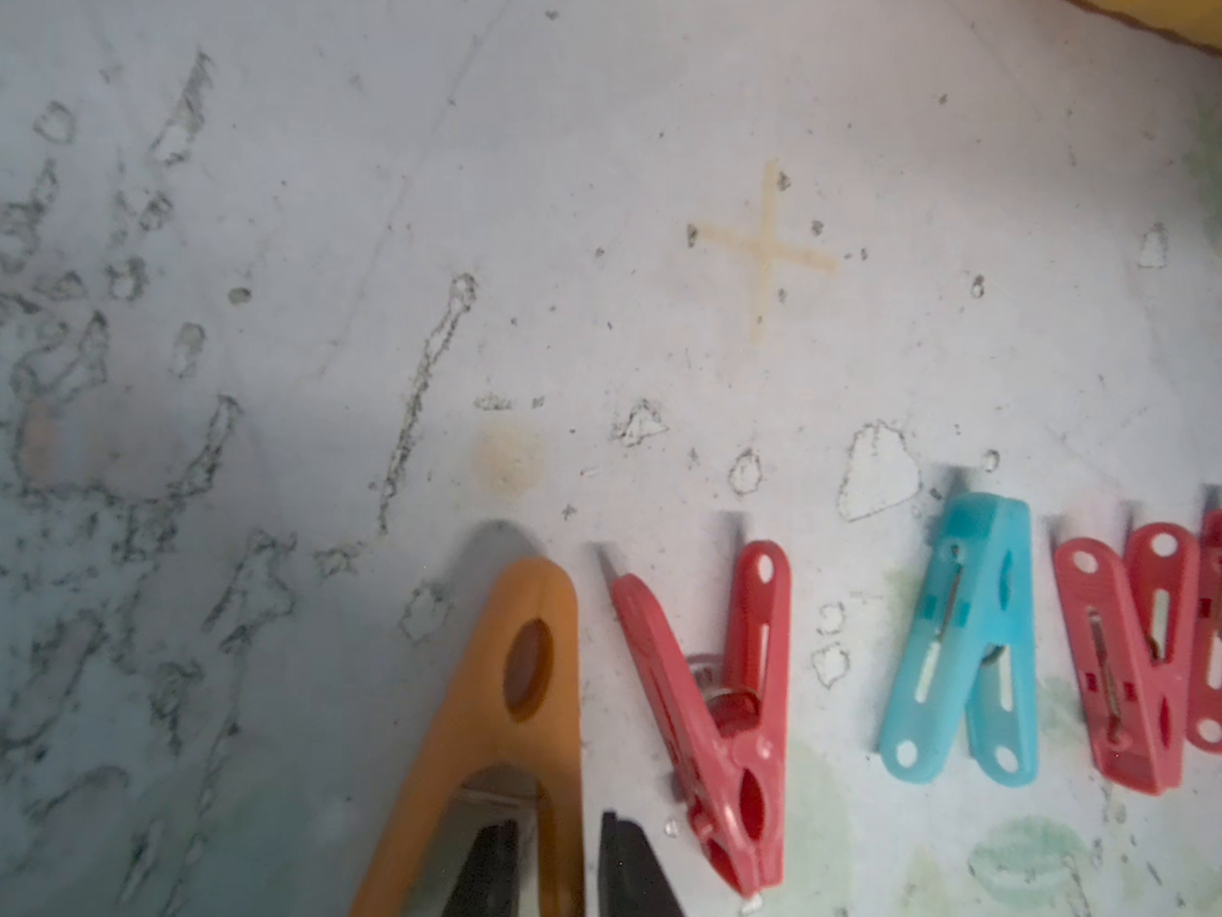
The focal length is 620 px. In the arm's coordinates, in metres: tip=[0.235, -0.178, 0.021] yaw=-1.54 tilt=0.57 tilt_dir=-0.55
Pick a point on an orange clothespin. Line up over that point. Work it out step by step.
Orange clothespin: pixel (488, 730)
Where the gripper would land: (558, 830)
Offset right in the picture: about -0.011 m
Offset up in the picture: about 0.014 m
Picture right, in the arm's axes = (cos(yaw), sin(yaw)) = (cos(-1.54), sin(-1.54)) = (0.031, -1.000)
Picture up, in the arm's axes = (-sin(yaw), cos(yaw)) = (1.000, 0.031)
Move = offset right * picture right + offset up * picture up = -0.011 * (0.031, -1.000) + 0.014 * (1.000, 0.031) = (0.014, 0.011) m
Goal = tip + move = (0.235, -0.178) + (0.014, 0.011) = (0.249, -0.167) m
Length of the move = sqrt(0.014^2 + 0.011^2) = 0.018 m
Lined up before the move (within 0.02 m)? 0.018 < 0.02, so yes
